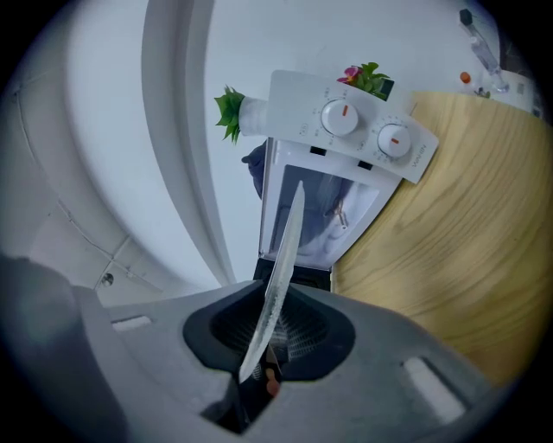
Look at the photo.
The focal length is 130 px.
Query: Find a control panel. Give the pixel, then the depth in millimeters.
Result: (364, 130), 126 millimetres
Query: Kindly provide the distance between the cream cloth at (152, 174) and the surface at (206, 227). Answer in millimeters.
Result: I can't see the cream cloth here.
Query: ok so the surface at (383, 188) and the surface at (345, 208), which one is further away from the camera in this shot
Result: The surface at (345, 208).
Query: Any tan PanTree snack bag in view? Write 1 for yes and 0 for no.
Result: 0
